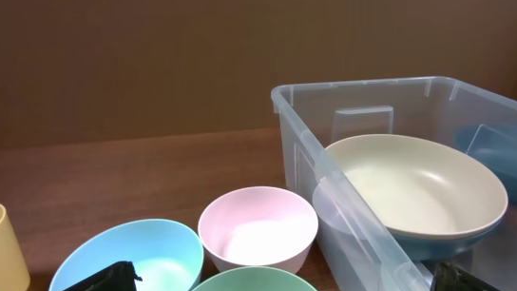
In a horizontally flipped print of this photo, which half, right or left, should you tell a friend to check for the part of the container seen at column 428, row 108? Left.
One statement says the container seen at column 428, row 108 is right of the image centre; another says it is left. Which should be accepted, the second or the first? The first.
